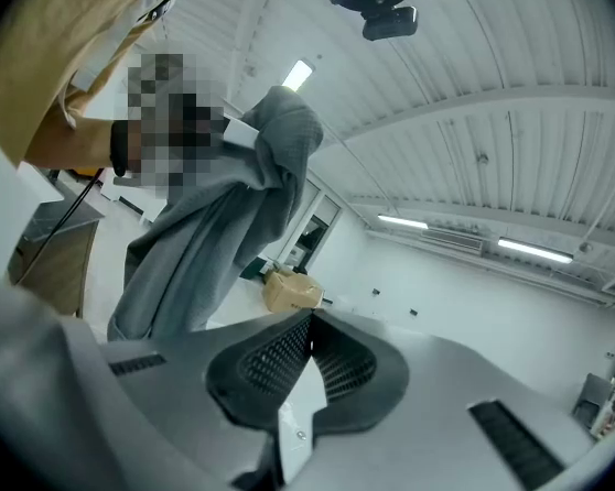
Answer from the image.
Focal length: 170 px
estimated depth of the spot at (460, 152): 126.0 cm.
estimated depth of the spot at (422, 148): 157.0 cm.
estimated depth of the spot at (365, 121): 171.2 cm.
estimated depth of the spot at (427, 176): 194.7 cm.
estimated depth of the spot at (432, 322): 281.4 cm.
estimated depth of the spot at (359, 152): 236.3 cm.
